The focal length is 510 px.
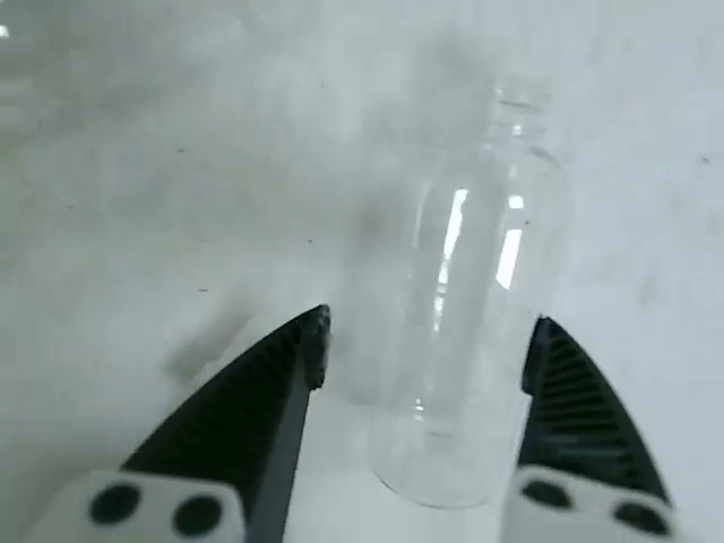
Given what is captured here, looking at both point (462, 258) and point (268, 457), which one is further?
point (462, 258)

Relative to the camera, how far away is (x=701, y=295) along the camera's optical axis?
171 mm

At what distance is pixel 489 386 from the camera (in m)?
0.178

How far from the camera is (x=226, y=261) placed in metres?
0.166

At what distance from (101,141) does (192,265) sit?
0.151 feet

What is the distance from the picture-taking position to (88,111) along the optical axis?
15.4 cm

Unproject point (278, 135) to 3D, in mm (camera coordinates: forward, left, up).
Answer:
(157, 29, 42)

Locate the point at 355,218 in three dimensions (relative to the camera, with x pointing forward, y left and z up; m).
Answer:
(0.163, 0.005, 0.017)

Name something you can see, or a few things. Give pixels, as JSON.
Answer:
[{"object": "capless clear bottle", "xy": [474, 294]}]

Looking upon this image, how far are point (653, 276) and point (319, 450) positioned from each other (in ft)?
0.424

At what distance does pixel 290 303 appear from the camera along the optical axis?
0.170 meters

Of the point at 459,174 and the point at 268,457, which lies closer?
the point at 268,457

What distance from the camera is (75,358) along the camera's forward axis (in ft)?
0.572

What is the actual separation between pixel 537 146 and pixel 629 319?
0.219 ft

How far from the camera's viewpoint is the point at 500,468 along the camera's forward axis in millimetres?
187

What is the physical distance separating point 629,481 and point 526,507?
0.020m

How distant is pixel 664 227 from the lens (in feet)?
0.541

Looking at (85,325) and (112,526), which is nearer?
(112,526)
